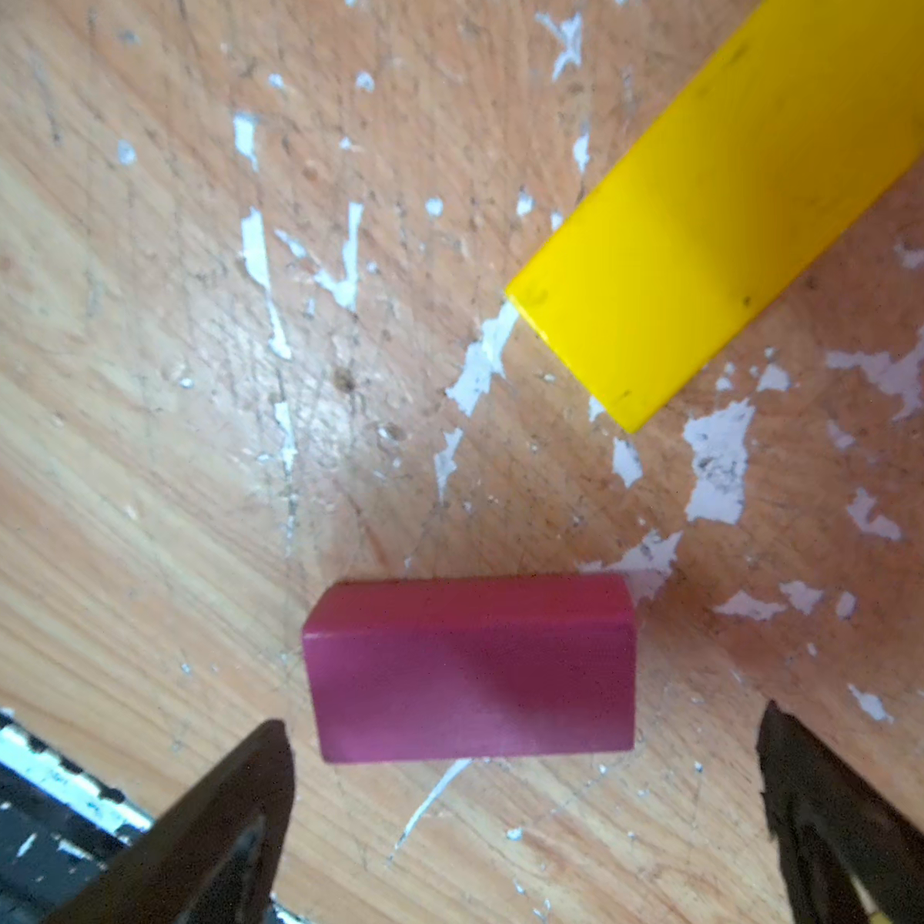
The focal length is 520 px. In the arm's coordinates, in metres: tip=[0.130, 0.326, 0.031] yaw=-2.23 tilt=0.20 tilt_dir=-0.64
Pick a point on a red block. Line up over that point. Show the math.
Red block: pixel (483, 665)
Going straight down, the gripper lands at: (531, 741)
Gap right in the image ≈ -0.008 m
Gap up in the image ≈ 0.015 m
Image right, in the arm's axes = (cos(yaw), sin(yaw)) = (cos(-2.23), sin(-2.23)) = (-0.612, -0.790)
Image up, in the arm's axes = (-sin(yaw), cos(yaw)) = (0.790, -0.612)
Move = gap right × image right + gap up × image up = -0.008 × (-0.612, -0.790) + 0.015 × (0.790, -0.612) = (0.017, -0.003) m
Target = tip + move = (0.130, 0.326) + (0.017, -0.003) = (0.147, 0.323) m
Distance to move = √(0.017² + (-0.003)²) = 0.017 m
Lined up already (within 0.02 m)? 0.017 < 0.02, so yes
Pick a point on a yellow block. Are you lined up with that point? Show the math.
Yellow block: pixel (838, 85)
Going straight down, the gripper lands at: (531, 741)
Gap right in the image ≈ 0.041 m
Gap up in the image ≈ 0.100 m
Image right, in the arm's axes = (cos(yaw), sin(yaw)) = (cos(-2.23), sin(-2.23)) = (-0.612, -0.790)
Image up, in the arm's axes = (-sin(yaw), cos(yaw)) = (0.790, -0.612)
Move = gap right × image right + gap up × image up = 0.041 × (-0.612, -0.790) + 0.100 × (0.790, -0.612) = (0.054, -0.094) m
Target = tip + move = (0.130, 0.326) + (0.054, -0.094) = (0.184, 0.232) m
Distance to move = √(0.054² + (-0.094)²) = 0.108 m
Lined up (within 0.02 m)? 0.108 ≥ 0.02, so no
